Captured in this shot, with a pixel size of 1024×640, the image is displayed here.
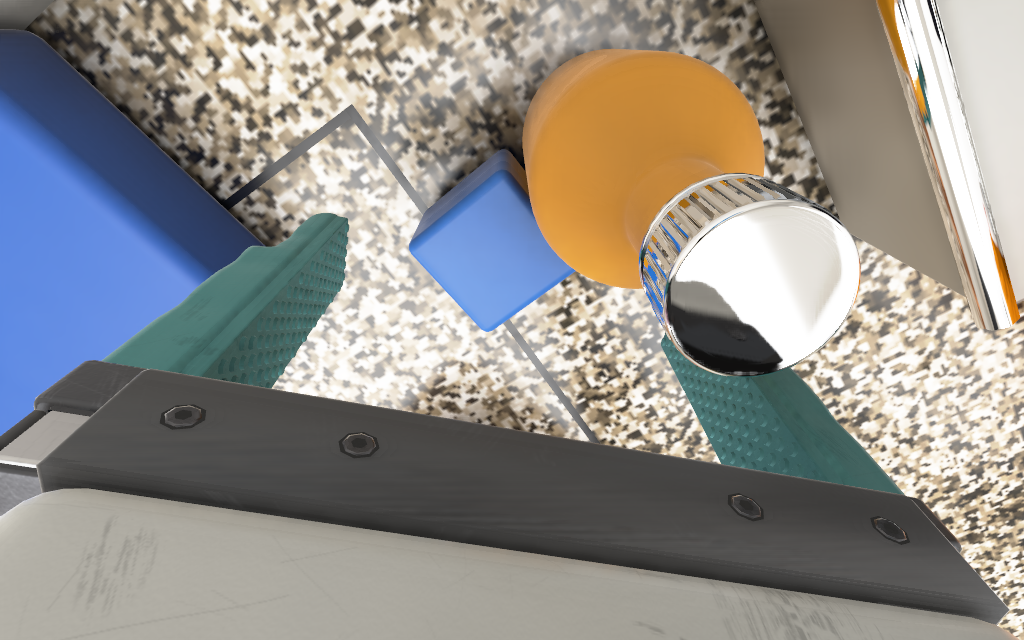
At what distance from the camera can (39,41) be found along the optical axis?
0.21m

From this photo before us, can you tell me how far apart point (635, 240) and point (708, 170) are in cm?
2.1

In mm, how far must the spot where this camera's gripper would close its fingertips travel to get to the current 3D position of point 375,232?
103

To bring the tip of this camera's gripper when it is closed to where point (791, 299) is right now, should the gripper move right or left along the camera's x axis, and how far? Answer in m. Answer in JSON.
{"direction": "right", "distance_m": 0.045}

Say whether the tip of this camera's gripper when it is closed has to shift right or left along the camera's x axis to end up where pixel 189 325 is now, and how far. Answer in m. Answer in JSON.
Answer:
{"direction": "left", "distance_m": 0.059}

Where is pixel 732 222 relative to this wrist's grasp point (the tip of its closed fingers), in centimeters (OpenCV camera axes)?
(3.3, -0.3, -10.1)

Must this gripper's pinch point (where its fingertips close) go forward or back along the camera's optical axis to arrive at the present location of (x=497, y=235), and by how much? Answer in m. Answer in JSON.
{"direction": "forward", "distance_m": 0.024}

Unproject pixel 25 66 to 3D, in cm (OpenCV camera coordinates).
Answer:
(-17.7, -9.2, 20.1)

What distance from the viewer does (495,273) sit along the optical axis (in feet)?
0.71

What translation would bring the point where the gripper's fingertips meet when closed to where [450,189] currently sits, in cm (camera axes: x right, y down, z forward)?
(-2.8, -4.8, 6.6)

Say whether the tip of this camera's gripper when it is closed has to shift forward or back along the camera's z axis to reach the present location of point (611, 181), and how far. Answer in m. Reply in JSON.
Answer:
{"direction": "back", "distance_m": 0.048}

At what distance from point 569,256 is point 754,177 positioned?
0.07m

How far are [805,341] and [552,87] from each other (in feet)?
0.43

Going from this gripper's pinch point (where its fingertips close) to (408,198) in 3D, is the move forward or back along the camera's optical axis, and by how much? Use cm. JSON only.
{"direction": "forward", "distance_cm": 6.8}

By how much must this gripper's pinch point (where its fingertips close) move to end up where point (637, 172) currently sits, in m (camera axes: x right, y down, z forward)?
(0.030, -0.023, -0.053)

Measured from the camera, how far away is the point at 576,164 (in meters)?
0.15

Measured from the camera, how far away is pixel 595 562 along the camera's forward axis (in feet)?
0.20

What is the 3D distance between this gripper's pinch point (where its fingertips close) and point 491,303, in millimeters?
38

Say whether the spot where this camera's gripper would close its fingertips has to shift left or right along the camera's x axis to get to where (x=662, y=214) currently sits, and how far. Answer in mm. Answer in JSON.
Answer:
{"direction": "right", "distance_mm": 27}

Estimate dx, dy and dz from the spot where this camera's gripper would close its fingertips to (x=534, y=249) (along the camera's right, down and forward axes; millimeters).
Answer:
(8, -15, 26)
